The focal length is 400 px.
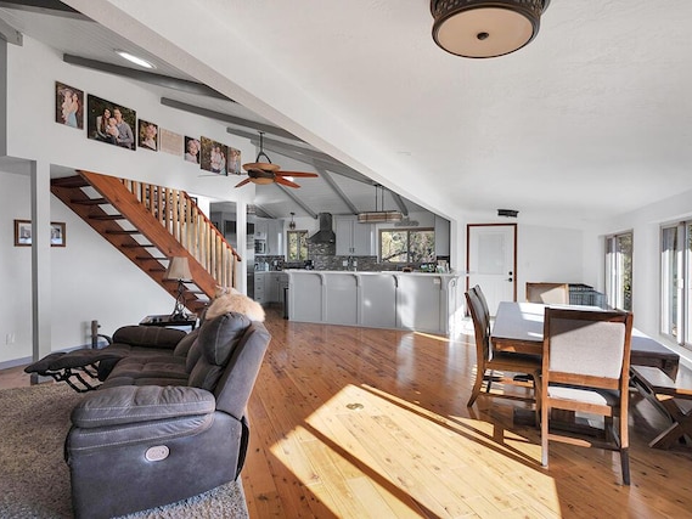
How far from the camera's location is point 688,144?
239 centimetres

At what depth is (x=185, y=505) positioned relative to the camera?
2118 mm

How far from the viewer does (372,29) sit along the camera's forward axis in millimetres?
1526

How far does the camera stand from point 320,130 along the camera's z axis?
2426 mm

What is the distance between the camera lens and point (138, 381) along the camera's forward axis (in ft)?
8.96

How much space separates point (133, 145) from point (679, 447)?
6281 mm

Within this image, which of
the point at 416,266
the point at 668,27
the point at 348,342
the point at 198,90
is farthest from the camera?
the point at 416,266

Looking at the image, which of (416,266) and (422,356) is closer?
(422,356)

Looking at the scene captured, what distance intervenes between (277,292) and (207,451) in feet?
27.0

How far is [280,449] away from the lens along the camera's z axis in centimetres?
271

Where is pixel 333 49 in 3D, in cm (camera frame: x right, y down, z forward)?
(-5, -89, 171)

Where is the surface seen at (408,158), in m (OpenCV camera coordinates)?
(0.55, -0.90, 3.62)

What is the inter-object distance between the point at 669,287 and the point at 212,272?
18.2 feet

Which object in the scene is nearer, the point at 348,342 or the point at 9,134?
the point at 9,134

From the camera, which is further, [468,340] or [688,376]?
[468,340]

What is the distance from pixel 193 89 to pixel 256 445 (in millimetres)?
4039

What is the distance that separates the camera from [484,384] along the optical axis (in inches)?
160

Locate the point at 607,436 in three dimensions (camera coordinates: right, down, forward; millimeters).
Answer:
(1841, 1253, 2908)

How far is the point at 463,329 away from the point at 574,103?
5.34 metres

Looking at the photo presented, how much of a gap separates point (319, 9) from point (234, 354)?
5.87 feet

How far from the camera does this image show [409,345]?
574 cm

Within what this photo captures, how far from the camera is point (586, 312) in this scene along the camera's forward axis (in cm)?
241

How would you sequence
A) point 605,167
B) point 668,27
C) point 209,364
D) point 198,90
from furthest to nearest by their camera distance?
point 198,90 → point 605,167 → point 209,364 → point 668,27
